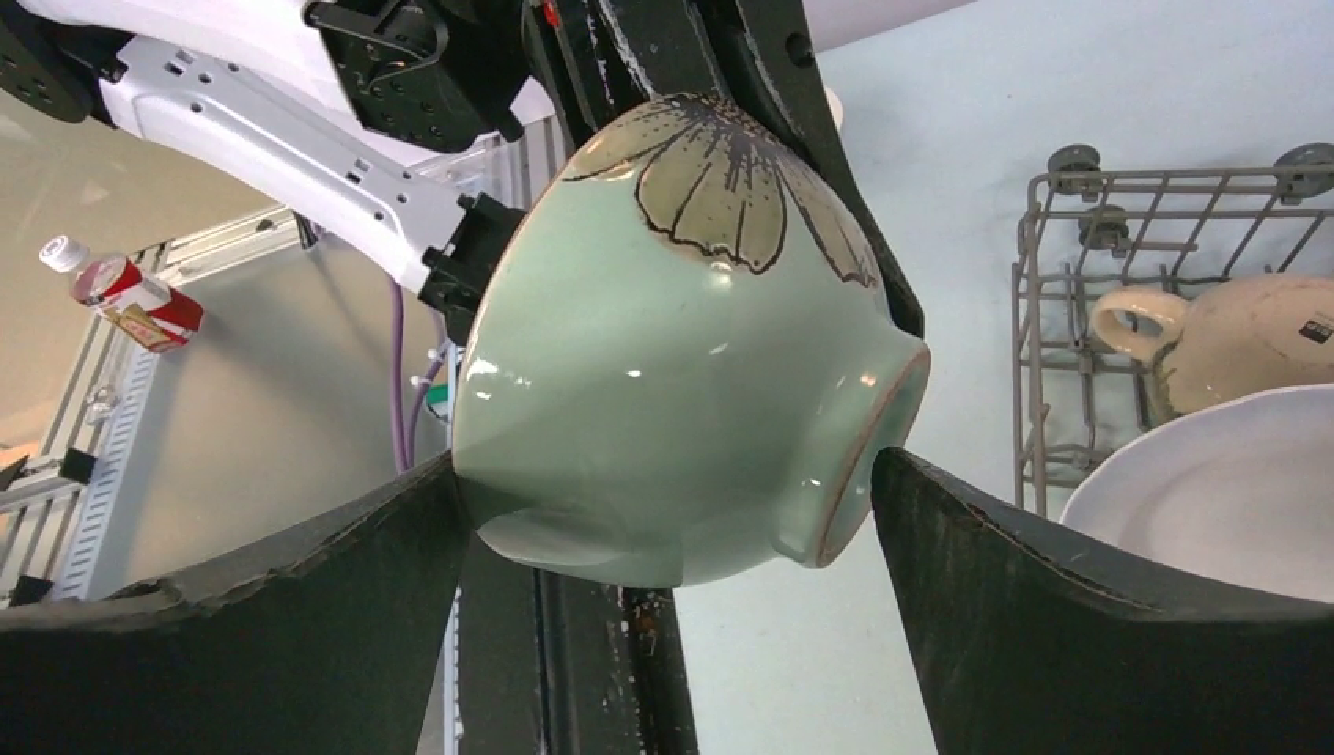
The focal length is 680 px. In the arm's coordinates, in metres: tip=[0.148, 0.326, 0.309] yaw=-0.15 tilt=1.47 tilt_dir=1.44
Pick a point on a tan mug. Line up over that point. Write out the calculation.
Tan mug: pixel (1243, 342)
Spot straight below the gripper: (669, 459)
Error right in the image ≈ 0.238 m
Error up in the image ≈ 0.126 m
Image right, in the arm's axes = (cos(yaw), sin(yaw)) = (cos(-0.15), sin(-0.15)) = (0.989, -0.149)
Image up, in the arm's axes = (-sin(yaw), cos(yaw)) = (0.149, 0.989)
Move = error right × image right + error up × image up = 0.238 × (0.989, -0.149) + 0.126 × (0.149, 0.989) = (0.254, 0.089) m
Goal = tip + move = (0.148, 0.326) + (0.254, 0.089) = (0.402, 0.415) m
Distance to move = √(0.254² + 0.089²) = 0.269 m
Lined up before moving (within 0.02 m)? 0.269 ≥ 0.02, so no
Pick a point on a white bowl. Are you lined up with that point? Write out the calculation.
White bowl: pixel (1207, 499)
Spot straight below the gripper: (669, 459)
Error right in the image ≈ 0.189 m
Error up in the image ≈ 0.047 m (measured parallel to the ground, though from here the point appears below the landing spot)
Image right, in the arm's axes = (cos(yaw), sin(yaw)) = (cos(-0.15), sin(-0.15)) = (0.989, -0.149)
Image up, in the arm's axes = (-sin(yaw), cos(yaw)) = (0.149, 0.989)
Move = error right × image right + error up × image up = 0.189 × (0.989, -0.149) + 0.047 × (0.149, 0.989) = (0.194, 0.018) m
Goal = tip + move = (0.148, 0.326) + (0.194, 0.018) = (0.342, 0.344) m
Distance to move = √(0.194² + 0.018²) = 0.195 m
Lined up (within 0.02 m)? 0.195 ≥ 0.02, so no
